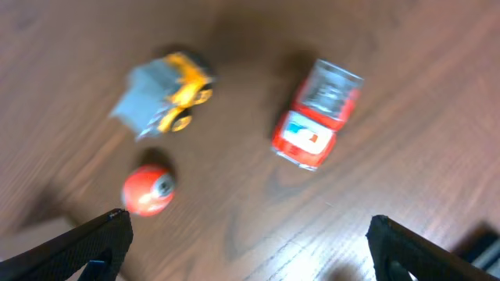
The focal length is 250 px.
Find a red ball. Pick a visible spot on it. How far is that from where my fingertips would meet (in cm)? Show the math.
Where the fingertips would meet: at (247, 232), depth ≈ 9.5 cm
Red ball: at (148, 186), depth ≈ 28.5 cm
Ahead = object depth − fingertip depth = 28.5 − 9.5 = 19.0 cm
Right of the fingertips ≈ -11.1 cm
Down from the fingertips ≈ 1.9 cm
Total distance = √(ahead² + right² + down²) = √(19.0² + (-11.1)² + 1.9²) = 22.1 cm
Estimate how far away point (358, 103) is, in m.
0.29
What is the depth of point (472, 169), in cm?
26.5
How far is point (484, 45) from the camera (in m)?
0.26
